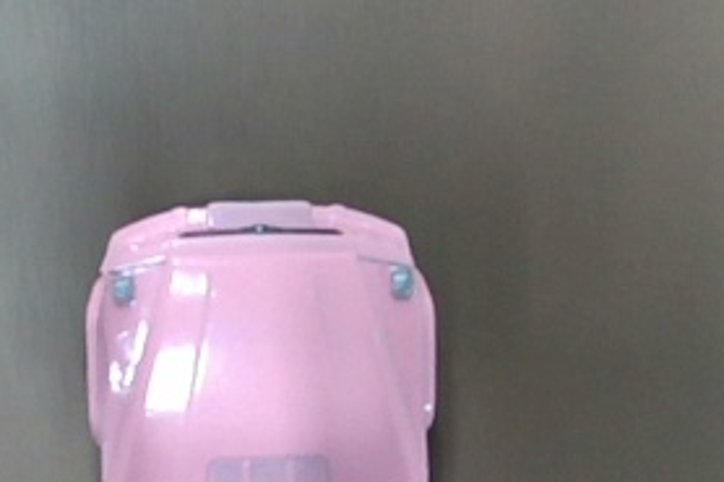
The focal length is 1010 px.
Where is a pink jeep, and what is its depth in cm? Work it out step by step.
Pixel: (259, 332)
Opposite edges: (92, 420), (433, 404)
Apparent size = sqrt((433 - 92)^2 + (420 - 404)^2) = 341 px
Real size: about 4.8 cm
Depth = focal length * real size / apparent size = 1010 * 4.8 / 341 = 14.2 cm
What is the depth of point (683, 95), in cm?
17.2
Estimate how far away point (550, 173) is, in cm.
17.0
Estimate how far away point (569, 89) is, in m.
0.169
